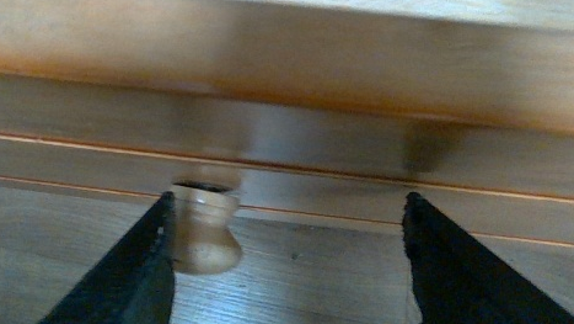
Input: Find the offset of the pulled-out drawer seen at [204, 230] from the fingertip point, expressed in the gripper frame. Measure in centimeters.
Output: 1.5 centimetres to the left / 0.0 centimetres down / 0.7 centimetres back
